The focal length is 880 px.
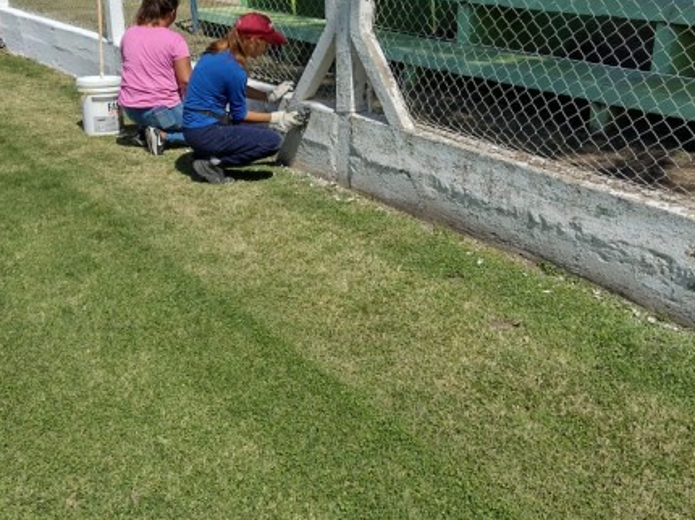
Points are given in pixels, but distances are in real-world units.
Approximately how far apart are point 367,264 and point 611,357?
4.13ft

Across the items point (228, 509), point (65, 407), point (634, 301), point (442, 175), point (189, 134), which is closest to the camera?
point (228, 509)

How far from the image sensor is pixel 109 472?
2.77 metres

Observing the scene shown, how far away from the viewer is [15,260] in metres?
4.27

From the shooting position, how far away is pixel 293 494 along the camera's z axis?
2.67 metres

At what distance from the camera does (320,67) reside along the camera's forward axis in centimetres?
502

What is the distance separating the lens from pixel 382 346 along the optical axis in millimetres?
3468

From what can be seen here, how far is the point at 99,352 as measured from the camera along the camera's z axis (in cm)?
343

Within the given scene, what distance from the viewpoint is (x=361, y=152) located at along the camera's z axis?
4.88 meters

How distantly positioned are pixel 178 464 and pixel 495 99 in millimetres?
3435

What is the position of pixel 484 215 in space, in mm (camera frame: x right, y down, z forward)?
(649, -213, 4203)

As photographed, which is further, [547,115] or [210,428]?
[547,115]

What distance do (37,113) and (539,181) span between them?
480 centimetres

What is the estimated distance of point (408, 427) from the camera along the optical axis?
298 cm

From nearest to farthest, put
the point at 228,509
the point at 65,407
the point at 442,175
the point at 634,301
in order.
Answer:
1. the point at 228,509
2. the point at 65,407
3. the point at 634,301
4. the point at 442,175

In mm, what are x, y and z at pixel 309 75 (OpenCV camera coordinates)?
(-223, -1085, 5102)

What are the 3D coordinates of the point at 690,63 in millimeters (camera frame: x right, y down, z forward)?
(1777, -1018, 4547)

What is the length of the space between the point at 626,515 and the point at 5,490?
183 centimetres

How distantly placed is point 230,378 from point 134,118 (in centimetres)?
331

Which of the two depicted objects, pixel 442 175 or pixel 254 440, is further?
pixel 442 175

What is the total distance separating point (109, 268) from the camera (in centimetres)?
416

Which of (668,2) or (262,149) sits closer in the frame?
(668,2)

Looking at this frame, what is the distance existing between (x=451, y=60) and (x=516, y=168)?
57.9 inches
